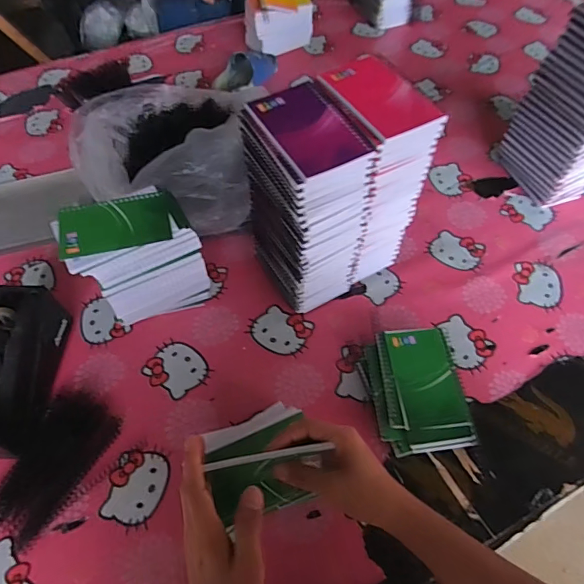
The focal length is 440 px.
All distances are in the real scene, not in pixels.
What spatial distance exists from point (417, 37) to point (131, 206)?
0.94m

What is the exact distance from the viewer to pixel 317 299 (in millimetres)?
654

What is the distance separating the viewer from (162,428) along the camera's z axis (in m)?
0.58

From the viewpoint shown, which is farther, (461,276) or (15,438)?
(461,276)

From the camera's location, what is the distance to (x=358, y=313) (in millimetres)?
664

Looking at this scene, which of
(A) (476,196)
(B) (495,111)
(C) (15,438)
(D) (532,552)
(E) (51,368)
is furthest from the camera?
(D) (532,552)

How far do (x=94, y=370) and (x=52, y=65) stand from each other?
86.1 cm

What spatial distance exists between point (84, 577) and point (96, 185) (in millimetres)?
537

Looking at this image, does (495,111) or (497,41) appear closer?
(495,111)

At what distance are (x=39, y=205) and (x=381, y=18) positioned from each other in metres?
0.91

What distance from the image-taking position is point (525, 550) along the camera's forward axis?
4.798ft

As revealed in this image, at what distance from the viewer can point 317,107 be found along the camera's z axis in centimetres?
47.8

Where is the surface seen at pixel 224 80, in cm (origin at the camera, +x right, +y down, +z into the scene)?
(-15.2, -47.6, 99.6)

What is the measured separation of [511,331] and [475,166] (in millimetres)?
359

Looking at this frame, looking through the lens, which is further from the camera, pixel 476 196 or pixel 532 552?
pixel 532 552

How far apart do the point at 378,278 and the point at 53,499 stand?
0.54m

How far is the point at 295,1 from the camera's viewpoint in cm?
100.6

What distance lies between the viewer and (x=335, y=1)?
1.23m

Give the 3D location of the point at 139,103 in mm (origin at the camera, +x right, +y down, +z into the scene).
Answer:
(-288, -357, 836)

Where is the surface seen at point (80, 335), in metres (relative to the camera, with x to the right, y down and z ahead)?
(-0.315, 0.066, 0.658)

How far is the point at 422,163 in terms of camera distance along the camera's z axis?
0.53 meters

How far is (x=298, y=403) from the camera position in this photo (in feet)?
1.95

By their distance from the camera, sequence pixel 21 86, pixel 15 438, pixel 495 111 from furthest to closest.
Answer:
pixel 21 86 → pixel 495 111 → pixel 15 438
